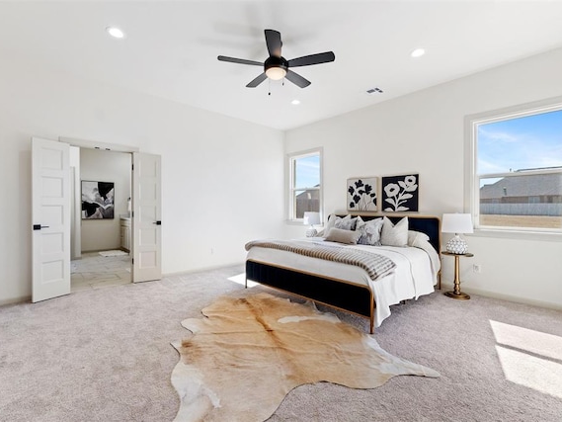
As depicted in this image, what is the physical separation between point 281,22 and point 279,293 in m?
3.30

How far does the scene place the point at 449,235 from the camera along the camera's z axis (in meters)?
4.20

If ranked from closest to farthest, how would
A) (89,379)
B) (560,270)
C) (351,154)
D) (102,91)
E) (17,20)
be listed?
(89,379)
(17,20)
(560,270)
(102,91)
(351,154)

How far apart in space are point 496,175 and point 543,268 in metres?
1.28

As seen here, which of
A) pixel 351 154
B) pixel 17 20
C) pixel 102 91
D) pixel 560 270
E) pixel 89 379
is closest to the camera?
pixel 89 379

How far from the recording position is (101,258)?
6.23 metres

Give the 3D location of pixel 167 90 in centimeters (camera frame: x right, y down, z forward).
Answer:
(-185, -196, 436)

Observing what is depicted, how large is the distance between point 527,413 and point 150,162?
5.03 m

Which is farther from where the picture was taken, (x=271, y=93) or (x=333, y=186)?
(x=333, y=186)

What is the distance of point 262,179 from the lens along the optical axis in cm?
634

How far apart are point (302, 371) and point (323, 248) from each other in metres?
1.48

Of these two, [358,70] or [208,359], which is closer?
[208,359]

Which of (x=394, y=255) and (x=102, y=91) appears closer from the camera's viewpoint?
(x=394, y=255)

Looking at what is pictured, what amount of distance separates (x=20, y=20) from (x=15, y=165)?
5.63ft

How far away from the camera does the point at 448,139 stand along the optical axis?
421 cm

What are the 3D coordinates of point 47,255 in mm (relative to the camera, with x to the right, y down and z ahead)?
(-3095, 588, 3501)

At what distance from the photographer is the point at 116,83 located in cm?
411

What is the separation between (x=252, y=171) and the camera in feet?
20.1

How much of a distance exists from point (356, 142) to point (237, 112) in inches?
94.9

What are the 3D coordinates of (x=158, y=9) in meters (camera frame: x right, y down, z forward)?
(-1.17, -1.92, 2.55)

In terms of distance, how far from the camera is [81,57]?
3379 millimetres

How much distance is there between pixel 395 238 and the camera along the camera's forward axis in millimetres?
4004

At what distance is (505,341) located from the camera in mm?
2595
